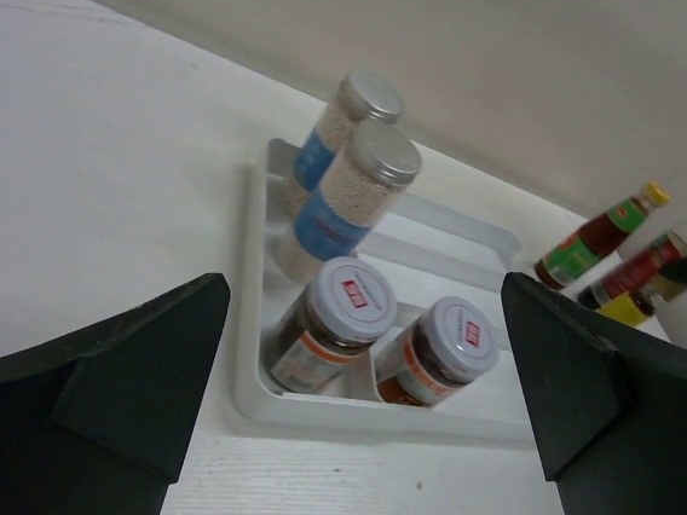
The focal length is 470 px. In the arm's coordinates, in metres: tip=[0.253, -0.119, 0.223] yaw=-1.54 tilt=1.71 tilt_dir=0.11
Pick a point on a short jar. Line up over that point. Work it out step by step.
Short jar: pixel (342, 312)
Going straight down, the gripper lands at: (178, 497)
Error right in the image ≈ 0.048 m
Error up in the image ≈ 0.087 m
Image right, in the arm's axes = (cos(yaw), sin(yaw)) = (cos(-1.54), sin(-1.54)) = (0.031, -1.000)
Image up, in the arm's axes = (-sin(yaw), cos(yaw)) = (1.000, 0.031)
Move = error right × image right + error up × image up = 0.048 × (0.031, -1.000) + 0.087 × (1.000, 0.031) = (0.088, -0.045) m
Target = tip + move = (0.253, -0.119) + (0.088, -0.045) = (0.341, -0.164) m
Length of the move = √(0.088² + (-0.045)²) = 0.099 m
Lined up to begin with (within 0.02 m)? 0.099 ≥ 0.02, so no
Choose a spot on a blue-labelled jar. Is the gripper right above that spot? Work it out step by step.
Blue-labelled jar: pixel (364, 97)
Going straight down, the gripper lands at: (178, 497)
Error right in the image ≈ 0.025 m
Error up in the image ≈ 0.254 m
Image right, in the arm's axes = (cos(yaw), sin(yaw)) = (cos(-1.54), sin(-1.54)) = (0.031, -1.000)
Image up, in the arm's axes = (-sin(yaw), cos(yaw)) = (1.000, 0.031)
Move = error right × image right + error up × image up = 0.025 × (0.031, -1.000) + 0.254 × (1.000, 0.031) = (0.255, -0.017) m
Target = tip + move = (0.253, -0.119) + (0.255, -0.017) = (0.508, -0.136) m
Length of the move = √(0.255² + (-0.017)²) = 0.256 m
Lined up (within 0.02 m)? 0.256 ≥ 0.02, so no
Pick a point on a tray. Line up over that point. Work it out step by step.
Tray: pixel (433, 252)
Going straight down, the gripper lands at: (178, 497)
Error right in the image ≈ 0.177 m
Error up in the image ≈ 0.262 m
Image right, in the arm's axes = (cos(yaw), sin(yaw)) = (cos(-1.54), sin(-1.54)) = (0.031, -1.000)
Image up, in the arm's axes = (-sin(yaw), cos(yaw)) = (1.000, 0.031)
Move = error right × image right + error up × image up = 0.177 × (0.031, -1.000) + 0.262 × (1.000, 0.031) = (0.267, -0.169) m
Target = tip + move = (0.253, -0.119) + (0.267, -0.169) = (0.520, -0.288) m
Length of the move = √(0.267² + (-0.169)²) = 0.316 m
Lined up to begin with (within 0.02 m)? 0.316 ≥ 0.02, so no
